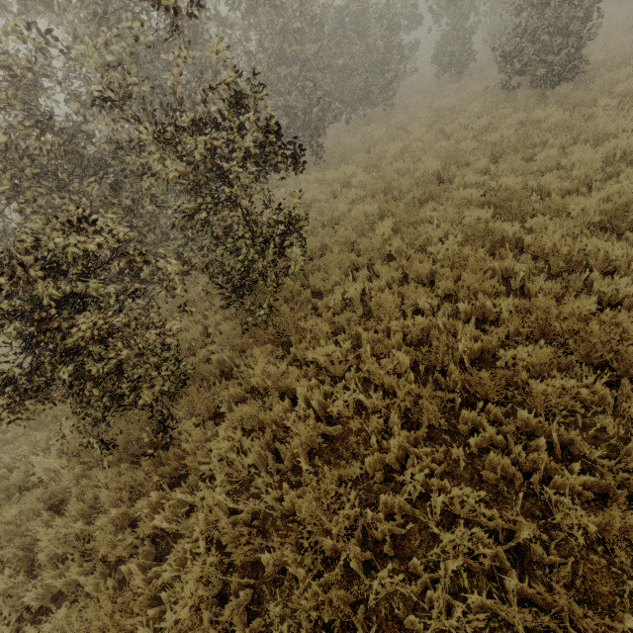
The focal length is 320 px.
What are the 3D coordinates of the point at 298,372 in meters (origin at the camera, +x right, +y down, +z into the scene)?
(-0.27, 0.82, 4.66)

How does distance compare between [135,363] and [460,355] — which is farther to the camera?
[460,355]

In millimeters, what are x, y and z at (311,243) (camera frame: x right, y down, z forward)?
(-124, -1656, 7211)

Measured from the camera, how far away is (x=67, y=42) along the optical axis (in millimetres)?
6148

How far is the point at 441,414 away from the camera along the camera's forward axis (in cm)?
388

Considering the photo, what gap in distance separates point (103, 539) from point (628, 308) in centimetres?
704

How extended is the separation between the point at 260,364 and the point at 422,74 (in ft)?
78.6

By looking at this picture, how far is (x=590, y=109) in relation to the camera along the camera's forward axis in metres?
8.48

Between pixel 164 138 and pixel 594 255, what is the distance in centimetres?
588

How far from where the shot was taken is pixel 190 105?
7383 mm

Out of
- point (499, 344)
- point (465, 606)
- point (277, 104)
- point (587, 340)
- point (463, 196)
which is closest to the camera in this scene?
point (465, 606)

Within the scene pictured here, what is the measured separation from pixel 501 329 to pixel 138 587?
16.4 feet

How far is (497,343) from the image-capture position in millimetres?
4184

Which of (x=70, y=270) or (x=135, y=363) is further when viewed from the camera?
(x=135, y=363)

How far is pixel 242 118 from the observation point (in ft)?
12.3

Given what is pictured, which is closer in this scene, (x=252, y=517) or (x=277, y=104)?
(x=252, y=517)

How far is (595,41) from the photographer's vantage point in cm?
1330

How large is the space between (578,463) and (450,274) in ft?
10.7

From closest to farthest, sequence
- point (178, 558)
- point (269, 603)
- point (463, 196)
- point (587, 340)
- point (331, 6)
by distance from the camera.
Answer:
point (269, 603), point (178, 558), point (587, 340), point (463, 196), point (331, 6)

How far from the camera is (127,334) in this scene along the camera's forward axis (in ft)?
13.1

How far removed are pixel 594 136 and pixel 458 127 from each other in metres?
4.24

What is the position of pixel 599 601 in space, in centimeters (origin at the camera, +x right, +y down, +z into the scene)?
(215, 217, 241)

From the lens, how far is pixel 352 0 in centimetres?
1222
